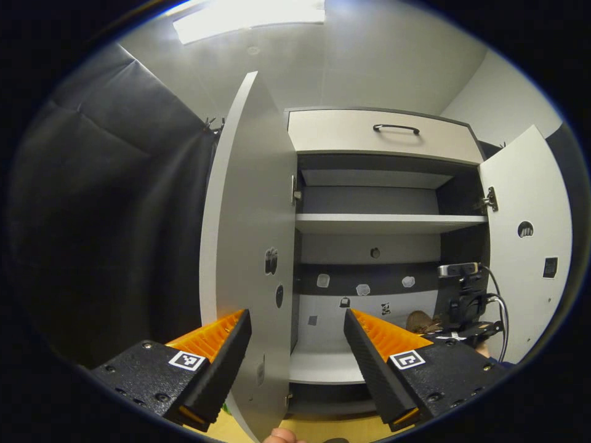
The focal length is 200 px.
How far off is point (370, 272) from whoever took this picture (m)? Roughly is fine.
0.75 meters

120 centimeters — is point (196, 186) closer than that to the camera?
yes

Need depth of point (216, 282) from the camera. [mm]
130 millimeters

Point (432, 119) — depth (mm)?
393 millimeters

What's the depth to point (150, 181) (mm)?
561 millimeters

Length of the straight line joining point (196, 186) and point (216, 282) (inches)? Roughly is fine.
32 inches

